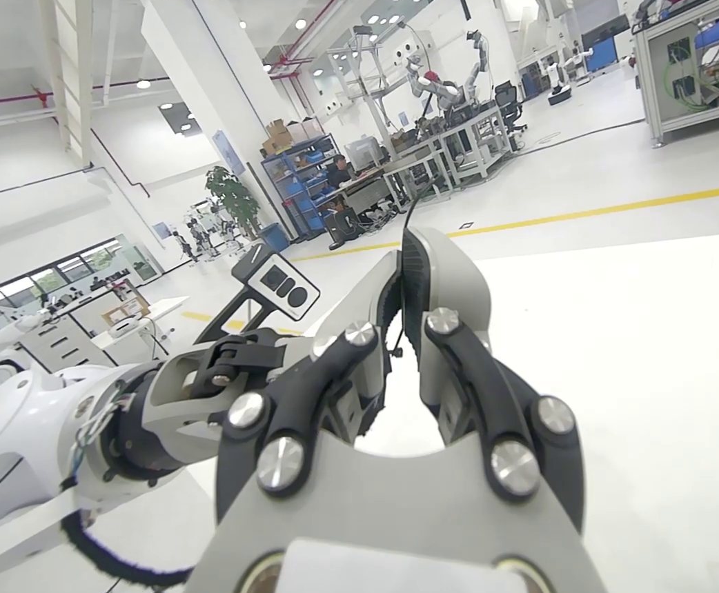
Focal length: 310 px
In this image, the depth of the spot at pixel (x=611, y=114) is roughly 321.0 cm.
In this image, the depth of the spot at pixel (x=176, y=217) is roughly 656.3 cm.
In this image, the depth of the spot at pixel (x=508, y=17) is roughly 437.0 cm.
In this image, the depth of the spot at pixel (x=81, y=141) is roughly 589.4 cm.
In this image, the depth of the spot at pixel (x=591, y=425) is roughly 29.6 cm.
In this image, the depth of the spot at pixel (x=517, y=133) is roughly 407.8 cm.
